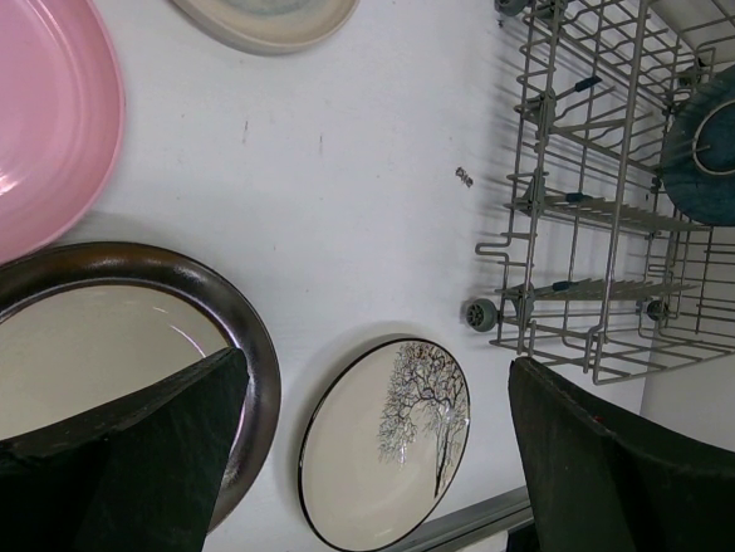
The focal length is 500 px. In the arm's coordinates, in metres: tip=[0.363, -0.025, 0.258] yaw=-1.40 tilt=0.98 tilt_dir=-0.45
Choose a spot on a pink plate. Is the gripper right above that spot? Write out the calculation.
Pink plate: pixel (58, 88)
Spot straight below the gripper: (160, 293)
Offset right in the picture ≈ -0.046 m
Offset up in the picture ≈ 0.121 m
Picture right, in the arm's axes = (cos(yaw), sin(yaw)) = (cos(-1.40), sin(-1.40)) = (0.170, -0.985)
Picture up, in the arm's axes = (-sin(yaw), cos(yaw)) = (0.985, 0.170)
Move = offset right × picture right + offset up × picture up = -0.046 × (0.170, -0.985) + 0.121 × (0.985, 0.170) = (0.111, 0.066) m
New position = tip + move = (0.363, -0.025) + (0.111, 0.066) = (0.474, 0.041) m
Length of the move = √(0.111² + 0.066²) = 0.129 m
Lined up (within 0.02 m)? 0.129 ≥ 0.02, so no
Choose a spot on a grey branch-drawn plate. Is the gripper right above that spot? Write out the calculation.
Grey branch-drawn plate: pixel (387, 430)
Spot straight below the gripper: (160, 293)
Offset right in the picture ≈ 0.212 m
Offset up in the picture ≈ -0.154 m
Picture right, in the arm's axes = (cos(yaw), sin(yaw)) = (cos(-1.40), sin(-1.40)) = (0.170, -0.985)
Picture up, in the arm's axes = (-sin(yaw), cos(yaw)) = (0.985, 0.170)
Move = offset right × picture right + offset up × picture up = 0.212 × (0.170, -0.985) + (-0.154) × (0.985, 0.170) = (-0.116, -0.235) m
New position = tip + move = (0.363, -0.025) + (-0.116, -0.235) = (0.247, -0.260) m
Length of the move = √((-0.116)² + (-0.235)²) = 0.262 m
Lined up (within 0.02 m)? 0.262 ≥ 0.02, so no
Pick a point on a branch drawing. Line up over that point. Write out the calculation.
Branch drawing: pixel (426, 395)
Spot straight below the gripper: (160, 293)
Offset right in the picture ≈ 0.258 m
Offset up in the picture ≈ -0.126 m
Picture right, in the arm's axes = (cos(yaw), sin(yaw)) = (cos(-1.40), sin(-1.40)) = (0.170, -0.985)
Picture up, in the arm's axes = (-sin(yaw), cos(yaw)) = (0.985, 0.170)
Move = offset right × picture right + offset up × picture up = 0.258 × (0.170, -0.985) + (-0.126) × (0.985, 0.170) = (-0.080, -0.276) m
New position = tip + move = (0.363, -0.025) + (-0.080, -0.276) = (0.283, -0.301) m
Length of the move = √((-0.080)² + (-0.276)²) = 0.287 m
Lined up before moving (within 0.02 m)? 0.287 ≥ 0.02, so no
